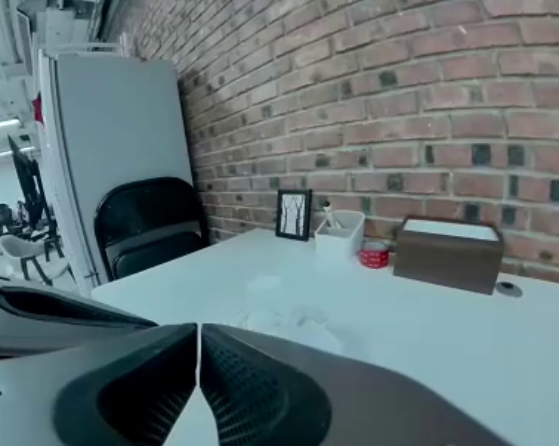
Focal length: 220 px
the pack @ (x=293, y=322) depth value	10.1 inches
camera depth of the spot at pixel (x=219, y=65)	28.5 inches
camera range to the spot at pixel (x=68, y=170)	19.7 inches
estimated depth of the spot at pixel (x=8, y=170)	81.7 inches
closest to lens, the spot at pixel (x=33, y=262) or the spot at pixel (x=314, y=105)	The spot at pixel (x=314, y=105)
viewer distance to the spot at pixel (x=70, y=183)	20.1 inches
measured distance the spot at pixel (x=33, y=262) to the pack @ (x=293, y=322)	67.2 inches
